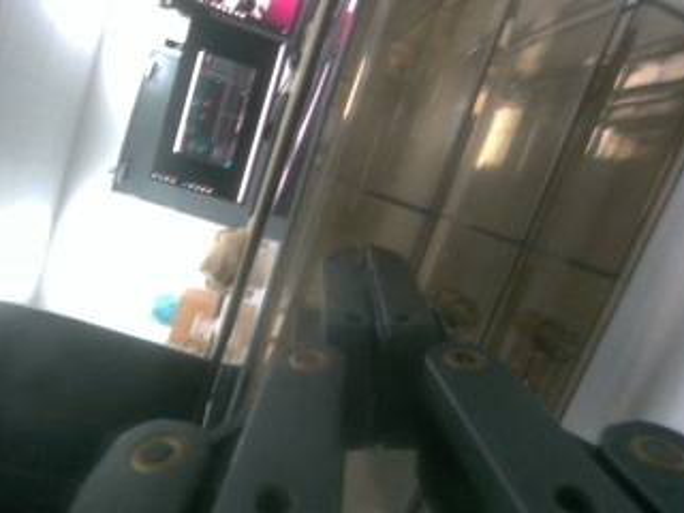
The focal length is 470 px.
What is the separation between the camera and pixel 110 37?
3.414 m

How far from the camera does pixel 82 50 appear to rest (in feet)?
10.553

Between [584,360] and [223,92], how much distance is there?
1.694m

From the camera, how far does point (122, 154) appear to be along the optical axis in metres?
3.634

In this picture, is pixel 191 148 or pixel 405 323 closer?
pixel 405 323

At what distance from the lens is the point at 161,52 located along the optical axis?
3.555m

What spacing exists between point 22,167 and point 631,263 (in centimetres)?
372.0

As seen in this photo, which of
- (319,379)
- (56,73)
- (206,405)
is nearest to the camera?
(319,379)

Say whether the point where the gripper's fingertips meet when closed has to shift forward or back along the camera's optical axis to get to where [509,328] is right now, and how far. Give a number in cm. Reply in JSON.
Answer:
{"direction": "forward", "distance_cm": 2.8}

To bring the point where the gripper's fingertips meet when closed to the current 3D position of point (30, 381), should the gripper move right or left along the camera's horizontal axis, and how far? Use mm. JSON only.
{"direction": "left", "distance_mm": 758}

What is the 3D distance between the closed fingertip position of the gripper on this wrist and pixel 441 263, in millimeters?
33

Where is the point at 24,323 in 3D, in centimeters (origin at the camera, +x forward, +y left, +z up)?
(109.0, 78.2, -16.6)

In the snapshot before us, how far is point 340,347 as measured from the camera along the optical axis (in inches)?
3.12

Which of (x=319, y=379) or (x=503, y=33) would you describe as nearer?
(x=319, y=379)

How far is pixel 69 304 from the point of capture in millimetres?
3586

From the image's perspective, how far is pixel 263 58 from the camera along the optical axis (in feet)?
5.372

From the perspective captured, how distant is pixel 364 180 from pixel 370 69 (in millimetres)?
28

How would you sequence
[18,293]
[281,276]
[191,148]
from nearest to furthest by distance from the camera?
[281,276] < [191,148] < [18,293]

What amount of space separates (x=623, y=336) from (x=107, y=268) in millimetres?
3967

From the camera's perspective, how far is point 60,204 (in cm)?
352.1

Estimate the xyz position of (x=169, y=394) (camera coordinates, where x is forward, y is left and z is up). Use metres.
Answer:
(1.113, 0.424, -0.339)

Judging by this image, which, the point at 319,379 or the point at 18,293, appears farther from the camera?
the point at 18,293

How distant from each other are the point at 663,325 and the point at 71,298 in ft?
13.577

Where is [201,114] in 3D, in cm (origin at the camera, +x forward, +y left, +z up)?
(164.8, 50.8, 51.4)

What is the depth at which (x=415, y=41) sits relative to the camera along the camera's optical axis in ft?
0.394

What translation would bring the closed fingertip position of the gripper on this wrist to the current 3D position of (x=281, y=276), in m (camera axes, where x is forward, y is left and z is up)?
(0.001, 0.018, 0.003)

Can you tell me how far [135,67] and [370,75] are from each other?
3985mm
